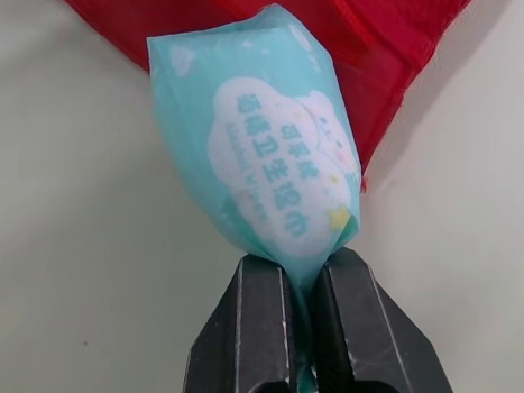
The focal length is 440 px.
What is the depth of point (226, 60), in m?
0.085
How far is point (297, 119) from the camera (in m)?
0.079
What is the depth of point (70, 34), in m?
0.137
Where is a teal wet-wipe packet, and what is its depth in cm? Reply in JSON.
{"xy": [249, 109], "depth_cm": 7.9}
